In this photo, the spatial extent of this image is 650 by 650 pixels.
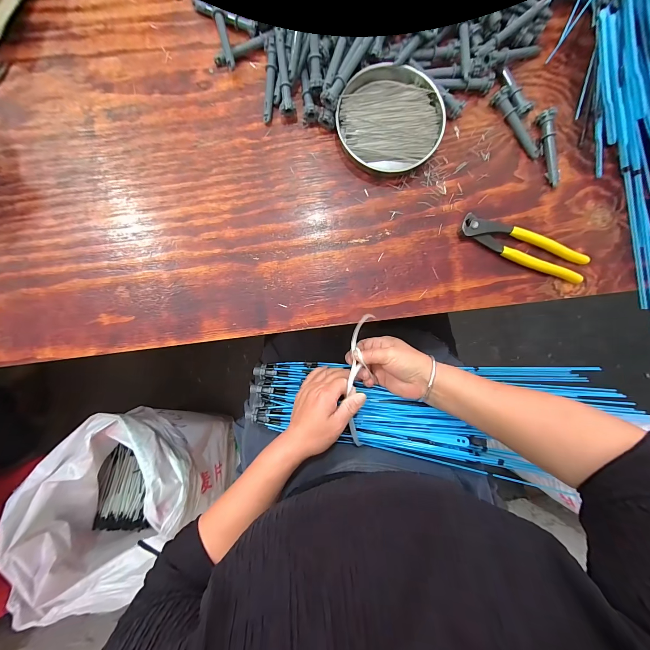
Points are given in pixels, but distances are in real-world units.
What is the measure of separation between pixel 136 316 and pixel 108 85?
30.1cm

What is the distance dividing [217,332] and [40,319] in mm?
211

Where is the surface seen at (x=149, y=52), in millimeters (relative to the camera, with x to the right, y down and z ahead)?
(-228, -354, 364)

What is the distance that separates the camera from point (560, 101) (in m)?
0.371

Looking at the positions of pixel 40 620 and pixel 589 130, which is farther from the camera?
pixel 40 620

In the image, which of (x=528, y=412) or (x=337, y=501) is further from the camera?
(x=528, y=412)

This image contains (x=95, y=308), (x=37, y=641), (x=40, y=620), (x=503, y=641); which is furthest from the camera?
(x=37, y=641)

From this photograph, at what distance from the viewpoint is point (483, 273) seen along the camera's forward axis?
36.6 cm

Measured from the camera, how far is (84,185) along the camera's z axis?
13.86 inches

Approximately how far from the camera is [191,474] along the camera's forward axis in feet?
2.117

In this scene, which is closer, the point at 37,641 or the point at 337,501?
the point at 337,501

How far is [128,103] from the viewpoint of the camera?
36.0 cm

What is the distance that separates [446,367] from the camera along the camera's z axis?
34.2 cm

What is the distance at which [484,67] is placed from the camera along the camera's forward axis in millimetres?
352

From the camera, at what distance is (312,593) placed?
183 mm

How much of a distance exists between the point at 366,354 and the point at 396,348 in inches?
1.54

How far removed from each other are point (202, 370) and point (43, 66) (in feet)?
2.800

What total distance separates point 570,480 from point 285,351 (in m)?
0.402

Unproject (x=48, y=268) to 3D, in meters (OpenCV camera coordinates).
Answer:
(-0.345, -0.070, 0.349)

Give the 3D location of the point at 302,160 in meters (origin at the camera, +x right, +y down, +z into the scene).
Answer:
(-0.029, -0.213, 0.364)

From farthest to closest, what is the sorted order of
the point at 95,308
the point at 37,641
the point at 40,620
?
the point at 37,641 → the point at 40,620 → the point at 95,308

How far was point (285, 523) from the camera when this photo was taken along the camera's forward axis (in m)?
0.228

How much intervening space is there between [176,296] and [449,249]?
1.159 feet
